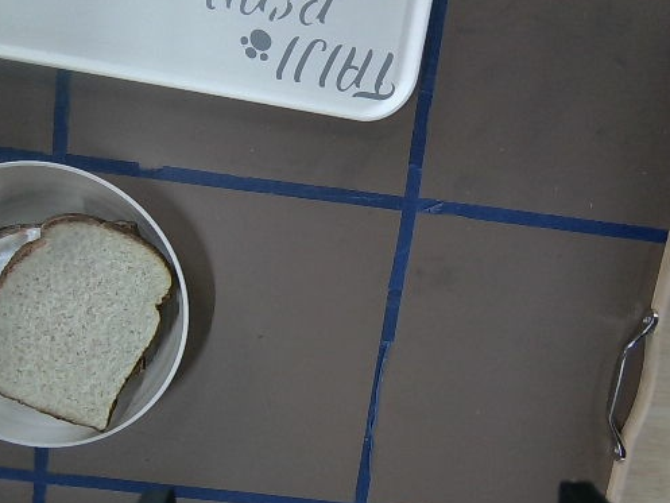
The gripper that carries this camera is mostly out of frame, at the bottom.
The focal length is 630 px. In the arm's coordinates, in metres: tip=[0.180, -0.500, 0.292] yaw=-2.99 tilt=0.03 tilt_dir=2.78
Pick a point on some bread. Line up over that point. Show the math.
Bread: at (64, 327)
Spot straight below the gripper: (323, 302)
Gap right in the picture ≈ -0.172 m
Gap up in the picture ≈ -0.005 m
Picture right, in the arm's axes = (cos(yaw), sin(yaw)) = (cos(-2.99), sin(-2.99)) = (-0.989, -0.151)
Picture up, in the arm's axes = (-sin(yaw), cos(yaw)) = (0.151, -0.989)
Move = gap right × picture right + gap up × picture up = -0.172 × (-0.989, -0.151) + (-0.005) × (0.151, -0.989) = (0.169, 0.031) m
Target = tip + move = (0.180, -0.500) + (0.169, 0.031) = (0.349, -0.469) m
Distance to move = √(0.169² + 0.031²) = 0.172 m
Lined up before moving (within 0.02 m)? 0.172 ≥ 0.02, so no
